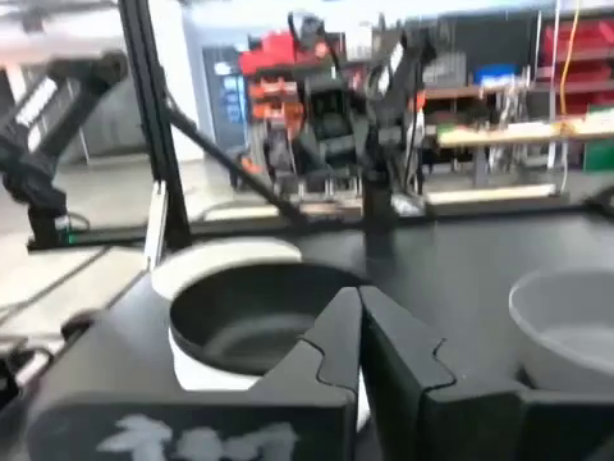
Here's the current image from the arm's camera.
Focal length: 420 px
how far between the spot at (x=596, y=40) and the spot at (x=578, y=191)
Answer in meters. 3.807 m
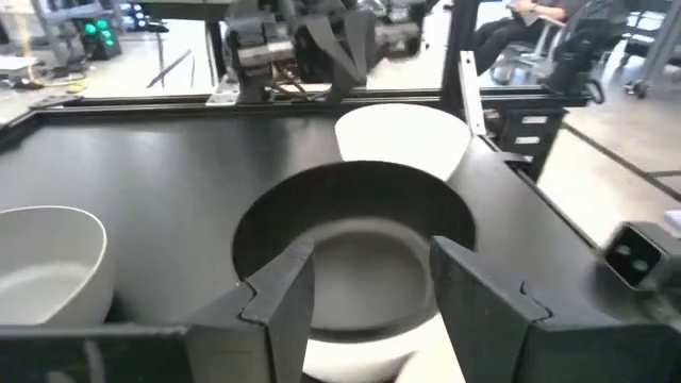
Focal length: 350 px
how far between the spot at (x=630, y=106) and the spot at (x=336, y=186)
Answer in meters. 3.648 m
